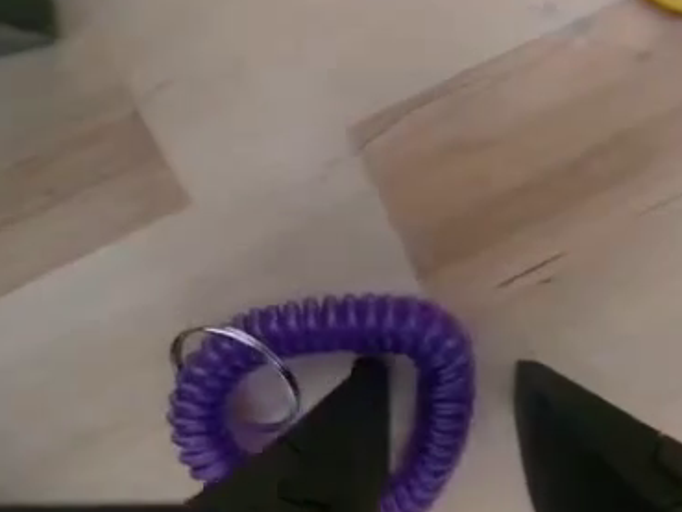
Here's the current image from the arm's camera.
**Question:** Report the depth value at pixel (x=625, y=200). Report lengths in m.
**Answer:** 0.091 m.

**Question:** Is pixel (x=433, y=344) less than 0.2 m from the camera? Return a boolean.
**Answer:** True

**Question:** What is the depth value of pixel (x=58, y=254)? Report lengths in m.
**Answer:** 0.103 m.

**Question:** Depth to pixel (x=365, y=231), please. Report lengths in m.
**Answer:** 0.097 m.

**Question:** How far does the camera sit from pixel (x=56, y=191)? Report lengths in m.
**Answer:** 0.101 m.

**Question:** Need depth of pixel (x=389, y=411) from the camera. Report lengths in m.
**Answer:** 0.097 m.

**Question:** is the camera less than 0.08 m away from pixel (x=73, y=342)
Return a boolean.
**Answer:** False

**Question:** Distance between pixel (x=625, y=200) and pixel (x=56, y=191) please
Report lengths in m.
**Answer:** 0.090 m.

